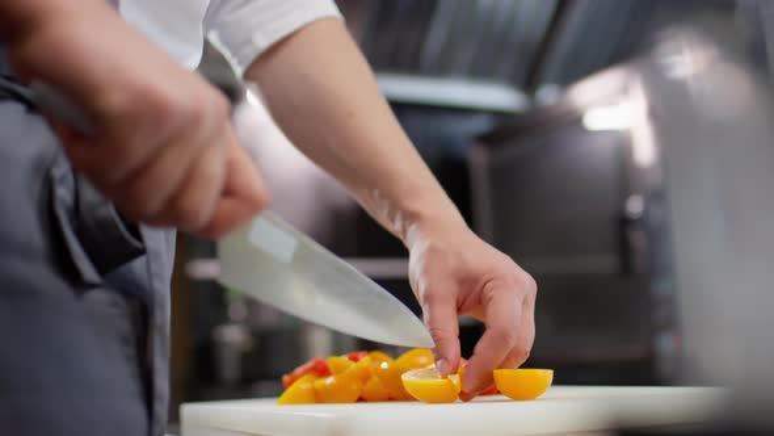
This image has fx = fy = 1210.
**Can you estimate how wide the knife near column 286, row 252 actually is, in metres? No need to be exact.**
0.05 metres.

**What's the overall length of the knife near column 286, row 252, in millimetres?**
294 millimetres.

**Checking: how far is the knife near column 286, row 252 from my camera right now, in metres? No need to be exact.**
0.70 metres.

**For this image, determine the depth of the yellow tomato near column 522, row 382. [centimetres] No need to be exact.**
83 centimetres.

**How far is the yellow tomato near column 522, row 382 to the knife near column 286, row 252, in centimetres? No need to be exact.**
22 centimetres.

